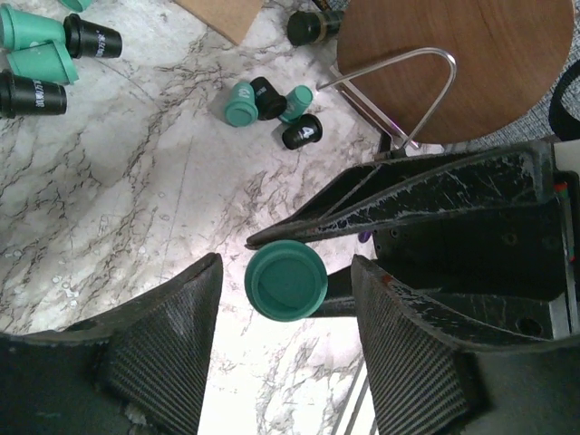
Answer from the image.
Q1. The surface at (x=93, y=410) and the surface at (x=153, y=189): which is further from the camera?
A1. surface at (x=153, y=189)

Q2. Between the surface at (x=398, y=191) and the surface at (x=254, y=226), what's closest to the camera?
A2. surface at (x=398, y=191)

Q3. Estimate how far from the lens the surface at (x=299, y=30) is. Use millimeters.
A3. 467

